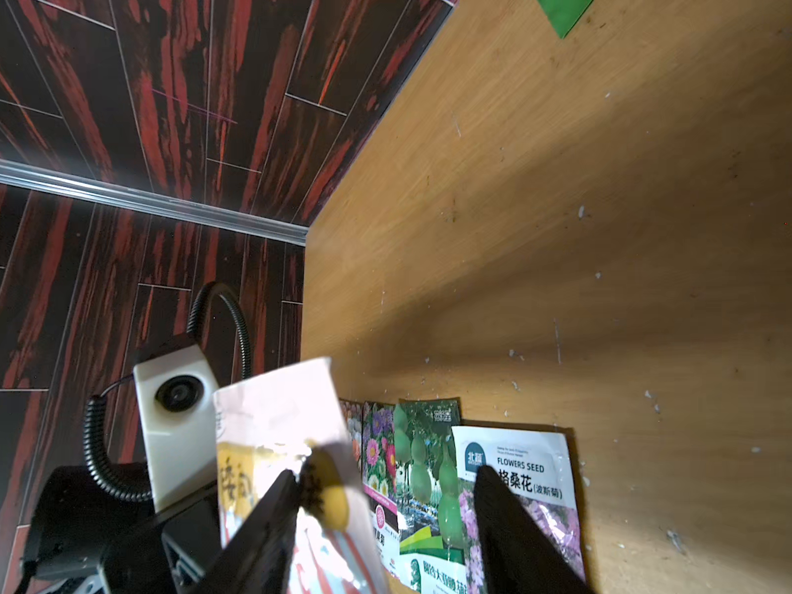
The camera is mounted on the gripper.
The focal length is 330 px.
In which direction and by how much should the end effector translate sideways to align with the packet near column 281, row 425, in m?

0.030 meters left

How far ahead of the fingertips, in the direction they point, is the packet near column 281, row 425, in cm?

1.2 centimeters

